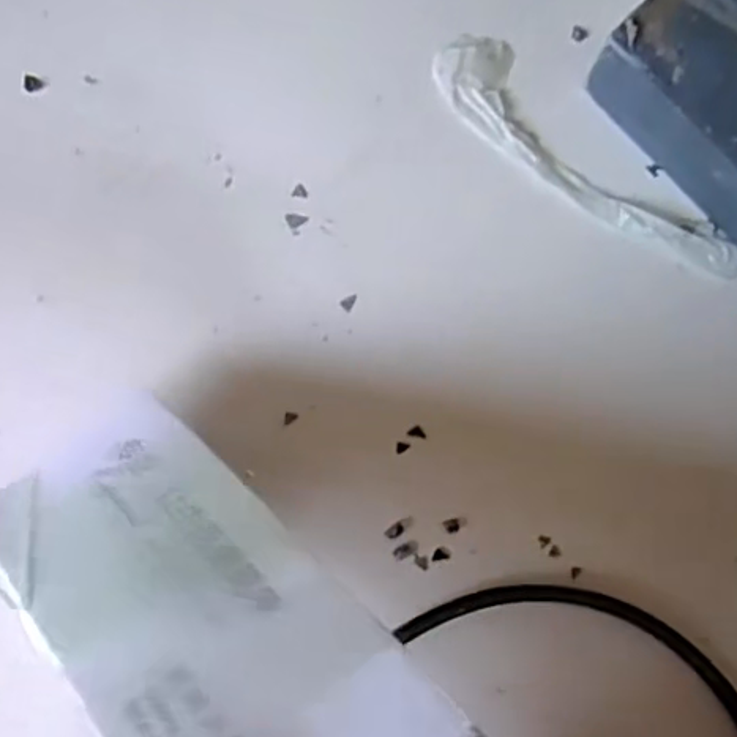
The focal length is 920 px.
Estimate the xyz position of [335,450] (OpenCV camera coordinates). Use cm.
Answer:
(-1.6, 4.0, 44.7)

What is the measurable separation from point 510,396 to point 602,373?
0.049 meters

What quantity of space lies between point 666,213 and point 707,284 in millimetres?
42

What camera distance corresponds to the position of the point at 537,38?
48.0cm

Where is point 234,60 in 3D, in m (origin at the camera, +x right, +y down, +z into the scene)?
(-0.066, -0.153, 0.470)

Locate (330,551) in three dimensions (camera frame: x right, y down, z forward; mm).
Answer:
(-18, 87, 434)

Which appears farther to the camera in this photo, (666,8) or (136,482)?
(666,8)

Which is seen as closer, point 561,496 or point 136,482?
point 136,482

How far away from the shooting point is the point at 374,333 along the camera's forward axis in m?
0.456

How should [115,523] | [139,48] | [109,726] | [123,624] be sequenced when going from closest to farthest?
1. [109,726]
2. [123,624]
3. [115,523]
4. [139,48]

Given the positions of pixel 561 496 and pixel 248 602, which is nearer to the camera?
pixel 248 602

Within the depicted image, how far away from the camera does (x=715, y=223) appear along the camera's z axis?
47.3 cm

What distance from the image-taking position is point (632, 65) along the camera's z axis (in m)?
0.425

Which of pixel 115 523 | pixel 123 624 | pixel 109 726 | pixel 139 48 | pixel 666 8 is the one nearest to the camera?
pixel 109 726

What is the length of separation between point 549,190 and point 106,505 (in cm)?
26.4

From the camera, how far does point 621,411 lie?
0.458m

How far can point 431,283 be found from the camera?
0.460 meters

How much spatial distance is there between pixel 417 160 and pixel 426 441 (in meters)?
0.141

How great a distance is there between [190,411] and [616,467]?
211 millimetres

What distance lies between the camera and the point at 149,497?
0.357 m

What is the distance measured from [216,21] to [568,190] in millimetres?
195

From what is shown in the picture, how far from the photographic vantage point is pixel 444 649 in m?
0.430

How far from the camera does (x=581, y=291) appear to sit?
0.462m
